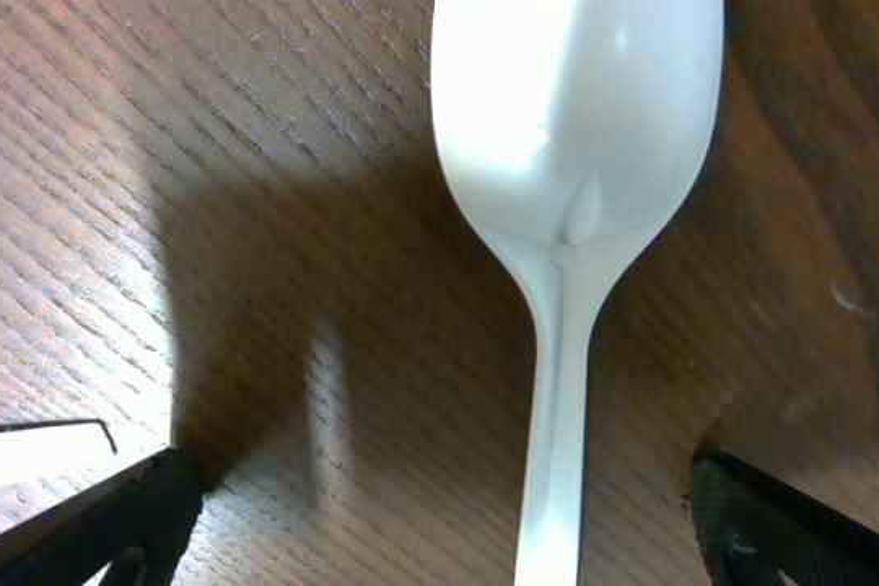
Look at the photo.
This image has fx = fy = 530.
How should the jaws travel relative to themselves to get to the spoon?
right 1.9 centimeters, up 6.6 centimeters, forward 0.4 centimeters
